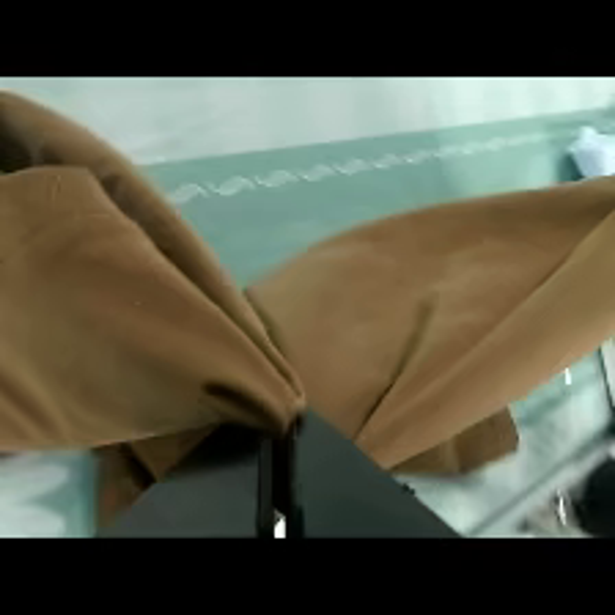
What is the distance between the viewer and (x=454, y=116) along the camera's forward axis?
51.5cm

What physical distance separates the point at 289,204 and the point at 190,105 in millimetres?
86

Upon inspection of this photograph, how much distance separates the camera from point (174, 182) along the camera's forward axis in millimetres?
369

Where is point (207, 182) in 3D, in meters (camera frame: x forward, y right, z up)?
(0.383, -0.046, 0.079)

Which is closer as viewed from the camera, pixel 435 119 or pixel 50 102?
pixel 50 102

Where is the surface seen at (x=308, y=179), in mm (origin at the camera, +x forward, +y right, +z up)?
(430, 14, 90)

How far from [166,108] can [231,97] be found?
47mm

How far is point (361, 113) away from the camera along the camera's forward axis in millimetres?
460

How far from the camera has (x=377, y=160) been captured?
0.468 metres

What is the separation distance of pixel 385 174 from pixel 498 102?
15.0 centimetres

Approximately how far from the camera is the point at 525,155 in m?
0.569

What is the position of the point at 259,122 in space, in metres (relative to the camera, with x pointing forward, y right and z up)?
(0.409, -0.017, 0.122)

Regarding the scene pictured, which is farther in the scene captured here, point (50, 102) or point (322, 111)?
point (322, 111)

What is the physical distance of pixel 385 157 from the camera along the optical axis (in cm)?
47.4

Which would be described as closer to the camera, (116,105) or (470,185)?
(116,105)

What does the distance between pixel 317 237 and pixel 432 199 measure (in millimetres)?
118

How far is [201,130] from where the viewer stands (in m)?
0.383

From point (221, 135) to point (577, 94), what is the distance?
402 mm

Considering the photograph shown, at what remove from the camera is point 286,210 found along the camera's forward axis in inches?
16.45

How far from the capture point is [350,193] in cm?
45.2

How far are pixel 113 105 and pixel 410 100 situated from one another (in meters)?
0.233
